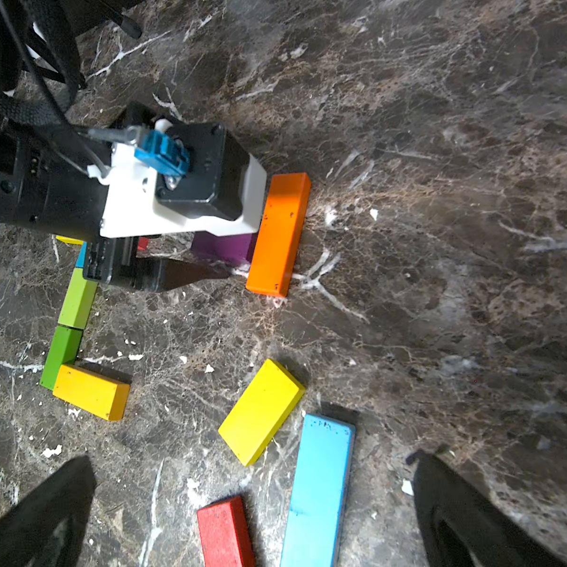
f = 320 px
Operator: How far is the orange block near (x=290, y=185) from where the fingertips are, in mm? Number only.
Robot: 196
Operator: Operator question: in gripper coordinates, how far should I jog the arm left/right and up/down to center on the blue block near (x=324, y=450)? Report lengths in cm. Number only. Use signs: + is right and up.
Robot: [+4, -7]
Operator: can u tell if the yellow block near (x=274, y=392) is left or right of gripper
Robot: right
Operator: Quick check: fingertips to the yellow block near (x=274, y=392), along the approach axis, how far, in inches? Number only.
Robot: 4
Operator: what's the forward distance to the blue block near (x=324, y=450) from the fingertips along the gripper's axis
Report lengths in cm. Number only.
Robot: 7
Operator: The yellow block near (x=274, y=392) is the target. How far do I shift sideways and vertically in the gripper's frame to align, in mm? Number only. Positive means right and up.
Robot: [+17, -61]
